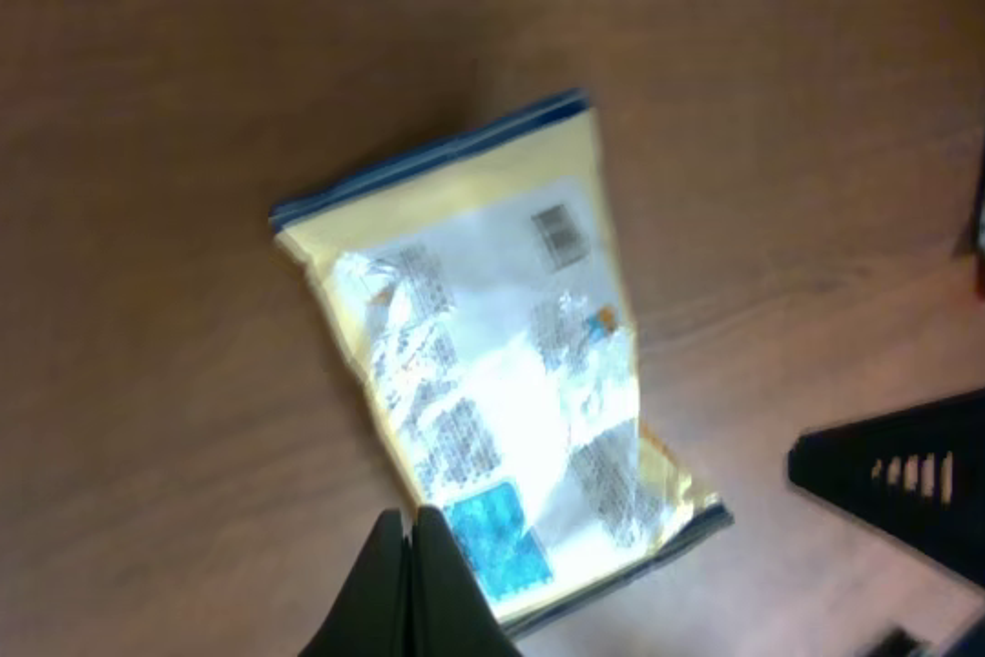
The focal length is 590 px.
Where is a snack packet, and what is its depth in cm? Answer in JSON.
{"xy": [453, 245], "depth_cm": 23.1}
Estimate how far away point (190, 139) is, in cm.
22.6
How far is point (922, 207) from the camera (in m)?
0.462
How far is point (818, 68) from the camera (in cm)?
39.1
